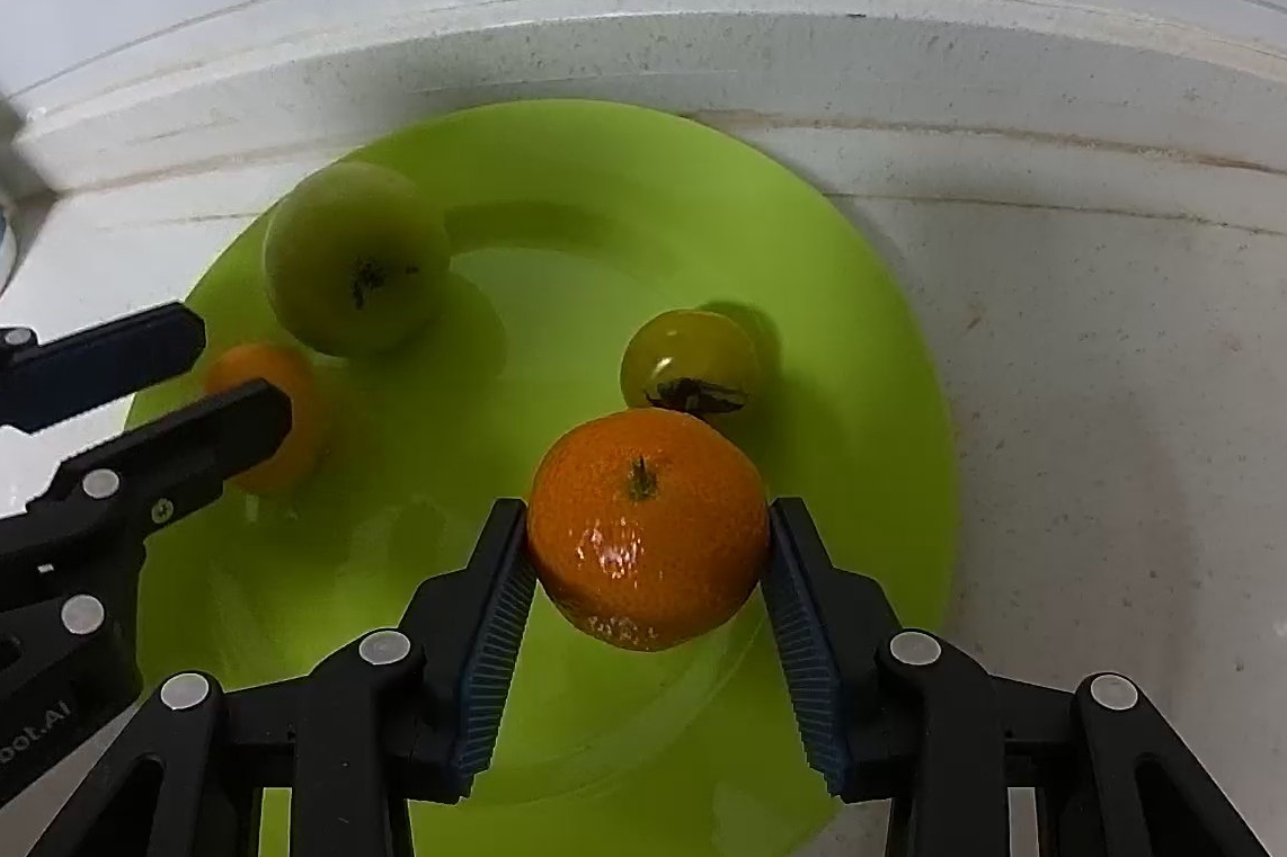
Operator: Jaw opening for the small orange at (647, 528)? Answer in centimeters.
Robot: 3.7
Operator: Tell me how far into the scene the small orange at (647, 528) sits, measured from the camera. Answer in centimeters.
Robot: 9.6
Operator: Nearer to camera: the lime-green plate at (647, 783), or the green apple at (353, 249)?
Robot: lime-green plate
